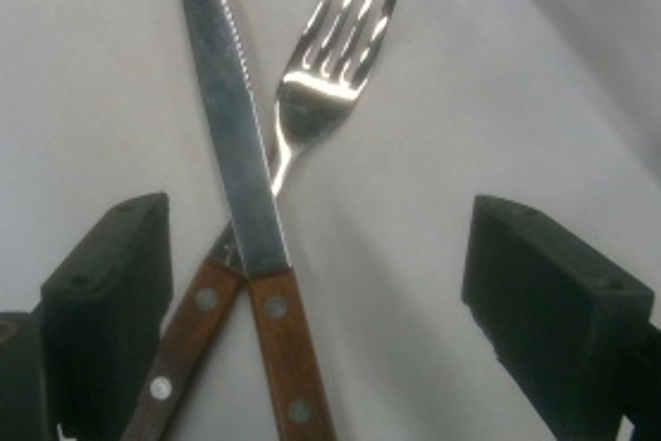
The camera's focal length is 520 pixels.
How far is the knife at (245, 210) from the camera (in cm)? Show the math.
Physical size ≈ 1.2 cm
Edges: (230, 214), (272, 204)
Size in the image = √((272 - 230)² + (214 - 204)²) = 43 px
Depth = focal length × physical size / size in the image = 520 × 1.2 / 43 = 14.5 cm
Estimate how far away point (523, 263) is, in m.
0.08
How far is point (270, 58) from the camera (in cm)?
16.3
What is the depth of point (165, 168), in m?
0.16
